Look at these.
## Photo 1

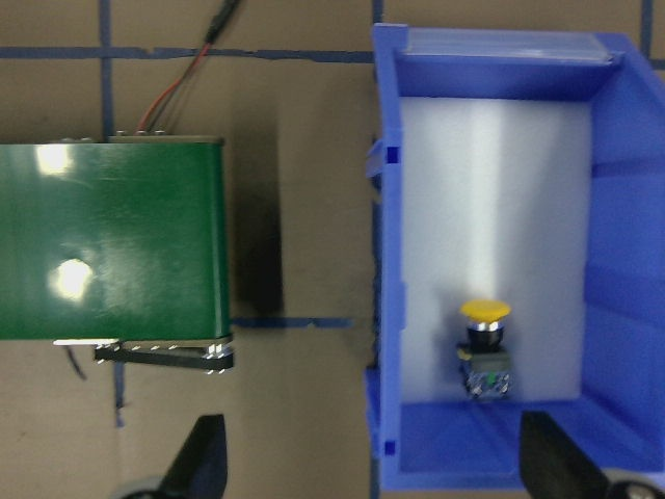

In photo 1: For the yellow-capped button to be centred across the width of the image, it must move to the left.
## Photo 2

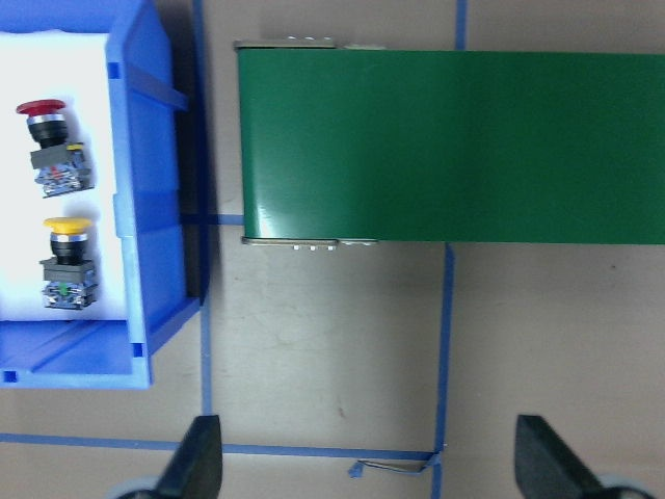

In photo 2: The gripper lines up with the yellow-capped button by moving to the left.
